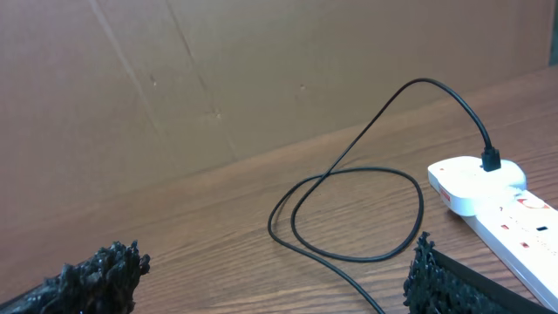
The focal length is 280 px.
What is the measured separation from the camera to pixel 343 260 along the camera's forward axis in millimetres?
318

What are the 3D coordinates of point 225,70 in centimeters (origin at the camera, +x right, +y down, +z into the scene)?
(-10.6, -17.8, 58.8)

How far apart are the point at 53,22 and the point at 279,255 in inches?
24.78

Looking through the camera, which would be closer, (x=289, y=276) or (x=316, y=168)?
(x=289, y=276)

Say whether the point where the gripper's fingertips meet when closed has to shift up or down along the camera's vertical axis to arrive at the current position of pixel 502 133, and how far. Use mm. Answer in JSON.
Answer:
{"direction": "up", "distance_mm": 69}

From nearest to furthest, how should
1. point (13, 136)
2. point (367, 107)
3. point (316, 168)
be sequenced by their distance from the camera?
1. point (316, 168)
2. point (367, 107)
3. point (13, 136)

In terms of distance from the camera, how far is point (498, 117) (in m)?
0.461

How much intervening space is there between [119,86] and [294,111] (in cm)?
38.4

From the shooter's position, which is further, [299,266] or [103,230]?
[103,230]

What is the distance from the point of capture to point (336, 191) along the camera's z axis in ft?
1.427

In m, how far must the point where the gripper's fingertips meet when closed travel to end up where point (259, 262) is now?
0.283

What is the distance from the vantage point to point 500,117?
18.07 inches

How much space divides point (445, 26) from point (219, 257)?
583 mm

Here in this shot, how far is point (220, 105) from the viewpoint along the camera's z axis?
620 mm

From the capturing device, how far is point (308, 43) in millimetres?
561

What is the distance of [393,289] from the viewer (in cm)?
26.9

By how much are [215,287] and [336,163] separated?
0.893ft

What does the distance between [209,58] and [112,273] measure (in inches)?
22.03

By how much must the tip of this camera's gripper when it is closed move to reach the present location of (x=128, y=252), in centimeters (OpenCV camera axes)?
(-4.6, -0.4, -0.6)

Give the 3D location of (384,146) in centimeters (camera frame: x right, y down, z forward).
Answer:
(19.2, -1.7, 50.4)

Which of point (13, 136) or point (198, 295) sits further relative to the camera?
point (13, 136)

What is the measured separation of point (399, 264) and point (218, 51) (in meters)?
0.495

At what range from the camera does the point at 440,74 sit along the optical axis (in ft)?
1.897

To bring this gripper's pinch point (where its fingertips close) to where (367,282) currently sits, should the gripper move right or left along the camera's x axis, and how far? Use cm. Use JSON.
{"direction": "right", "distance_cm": 9.2}

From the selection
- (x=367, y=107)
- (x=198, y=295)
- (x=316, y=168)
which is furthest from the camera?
(x=367, y=107)

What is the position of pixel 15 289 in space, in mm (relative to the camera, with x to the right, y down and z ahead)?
(-466, 238, 501)

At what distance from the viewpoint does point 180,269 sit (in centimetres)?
39.6
